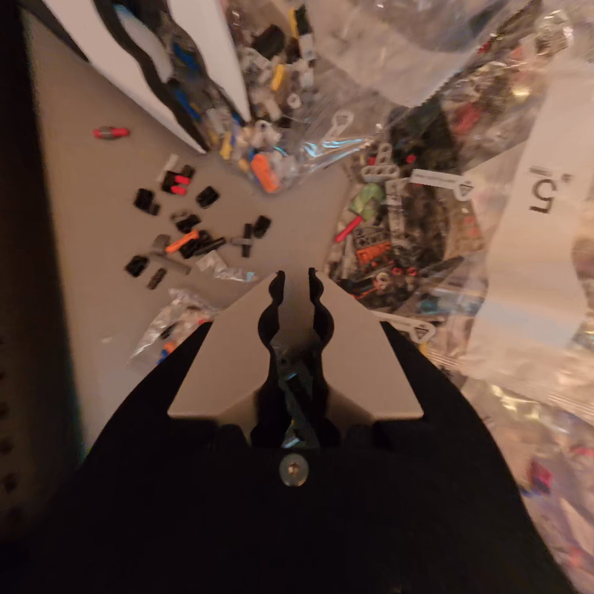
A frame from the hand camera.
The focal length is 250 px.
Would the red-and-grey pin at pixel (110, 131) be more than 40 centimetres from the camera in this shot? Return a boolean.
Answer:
False
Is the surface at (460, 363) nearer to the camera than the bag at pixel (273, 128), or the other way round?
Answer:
The surface at (460, 363)
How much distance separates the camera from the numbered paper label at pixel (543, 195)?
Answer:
14.4 centimetres
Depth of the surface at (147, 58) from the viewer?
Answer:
13.4 centimetres
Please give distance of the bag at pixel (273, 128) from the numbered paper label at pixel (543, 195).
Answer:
17.3 centimetres
